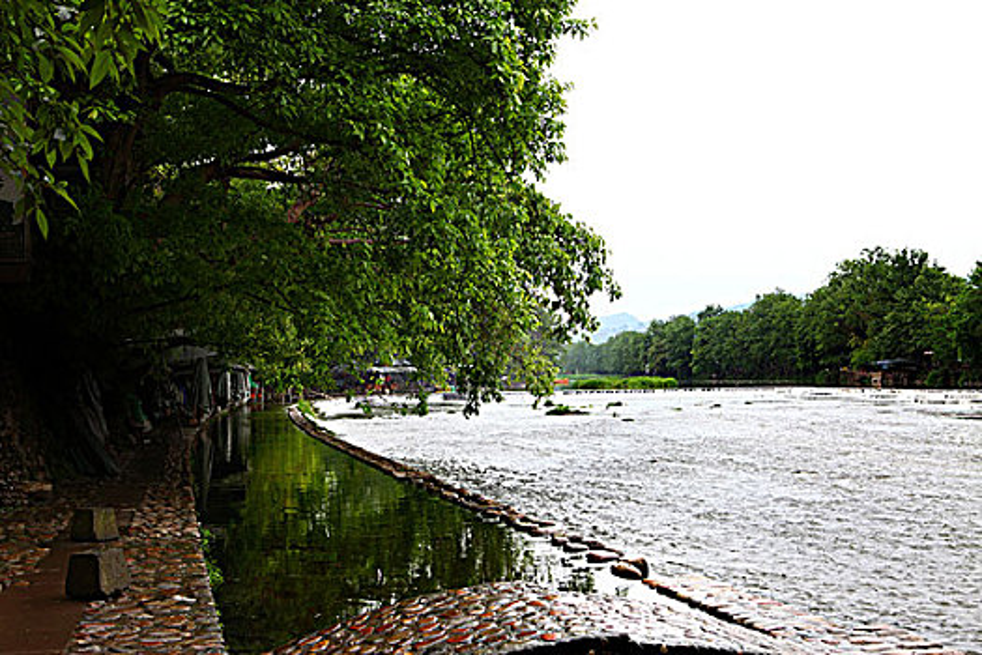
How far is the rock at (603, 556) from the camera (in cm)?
790.6
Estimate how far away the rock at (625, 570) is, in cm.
727.3
